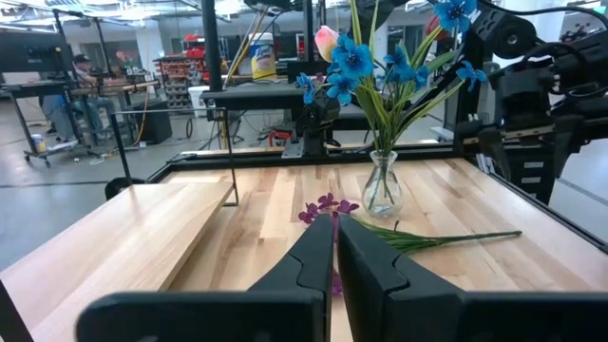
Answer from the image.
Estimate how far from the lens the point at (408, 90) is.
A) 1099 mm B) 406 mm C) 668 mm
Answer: B
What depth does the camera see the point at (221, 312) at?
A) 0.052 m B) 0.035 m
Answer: B
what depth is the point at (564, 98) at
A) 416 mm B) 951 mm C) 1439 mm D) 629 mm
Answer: A
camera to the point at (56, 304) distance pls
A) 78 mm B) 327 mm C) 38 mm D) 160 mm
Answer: B
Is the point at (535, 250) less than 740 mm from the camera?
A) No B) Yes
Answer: B
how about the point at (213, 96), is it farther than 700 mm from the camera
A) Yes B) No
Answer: A
